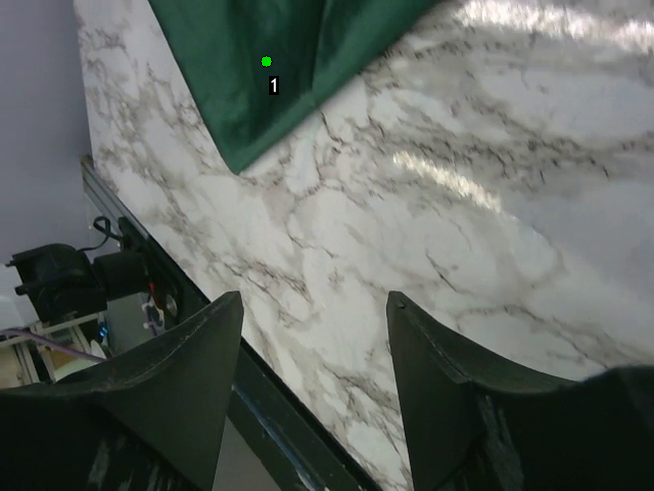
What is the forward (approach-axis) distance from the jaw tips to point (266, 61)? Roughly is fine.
Roughly 19 centimeters
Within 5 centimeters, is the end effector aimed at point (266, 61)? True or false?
True
